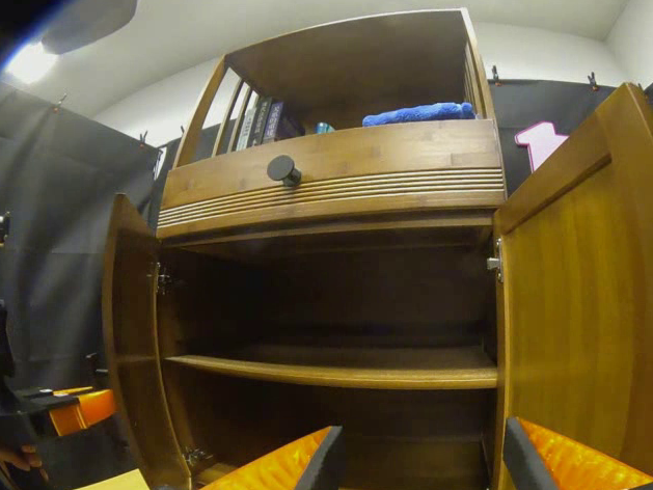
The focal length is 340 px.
Compute the depth of the surface at (266, 284) in camera coordinates.
0.906 metres
Estimate the distance that separates the surface at (298, 202) and the surface at (415, 75).
0.584 metres
I'd like the distance from the camera to the surface at (415, 75).
0.752 metres
